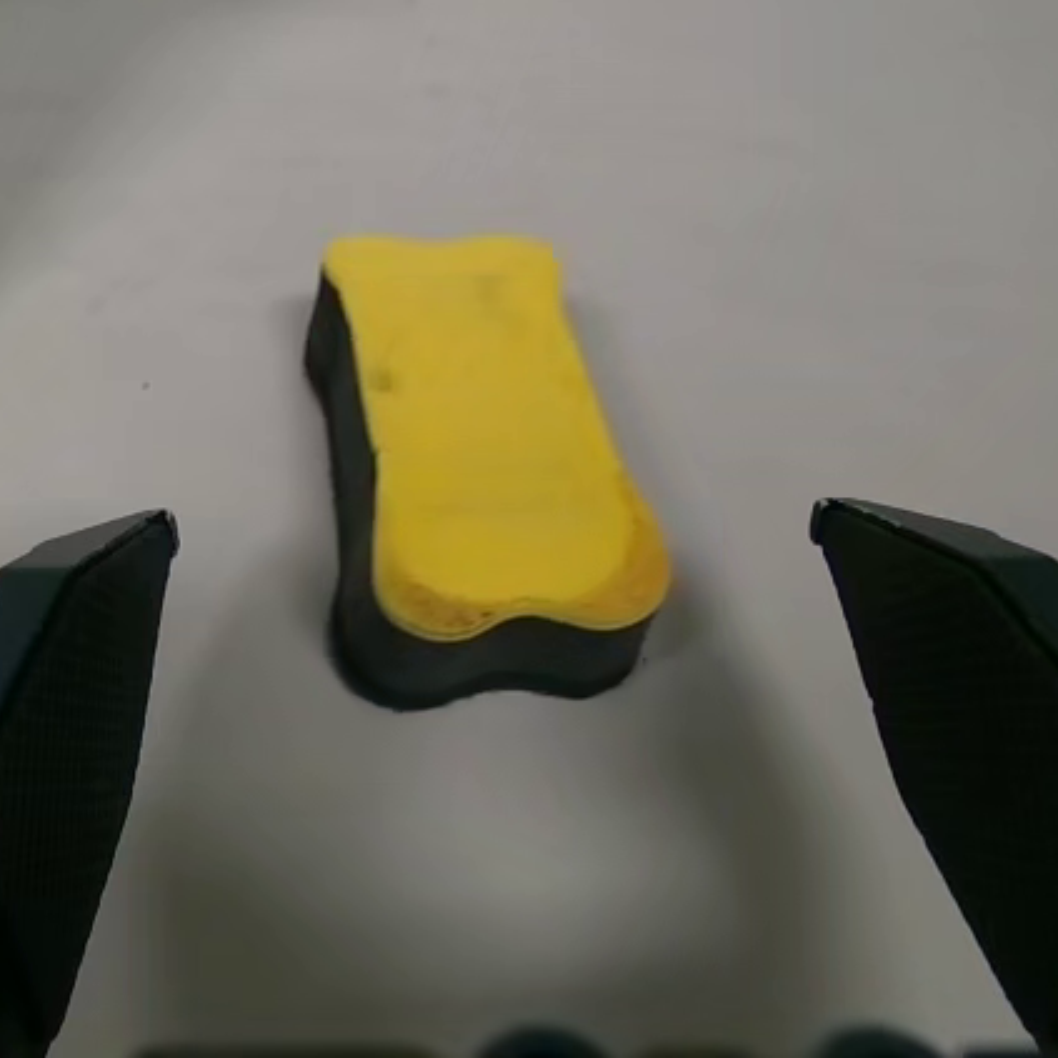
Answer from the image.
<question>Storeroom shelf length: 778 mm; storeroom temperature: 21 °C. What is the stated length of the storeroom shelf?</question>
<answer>778 mm</answer>
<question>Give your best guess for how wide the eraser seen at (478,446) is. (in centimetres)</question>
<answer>4</answer>
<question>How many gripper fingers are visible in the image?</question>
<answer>Two gripper fingers are visible.</answer>
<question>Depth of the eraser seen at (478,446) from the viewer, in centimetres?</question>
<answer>12</answer>
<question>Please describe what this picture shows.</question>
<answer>A yellow and black eraser with wavy edges lies on a pale surface between two dark gripper fingers.</answer>
